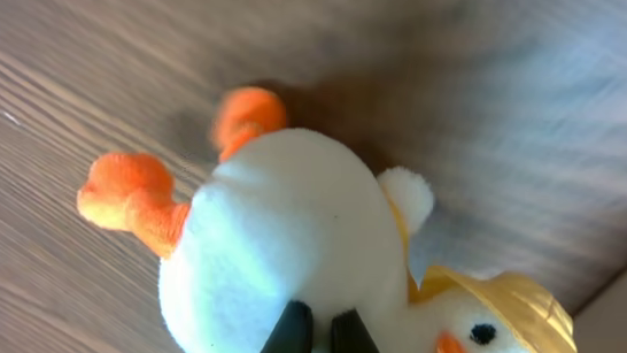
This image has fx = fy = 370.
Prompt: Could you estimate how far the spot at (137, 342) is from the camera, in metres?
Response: 0.252 m

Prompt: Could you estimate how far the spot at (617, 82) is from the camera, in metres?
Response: 0.133 m

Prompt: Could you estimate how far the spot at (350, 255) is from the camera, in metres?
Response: 0.090 m

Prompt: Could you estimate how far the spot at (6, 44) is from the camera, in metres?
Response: 0.205 m

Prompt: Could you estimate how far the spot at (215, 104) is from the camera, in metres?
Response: 0.181 m

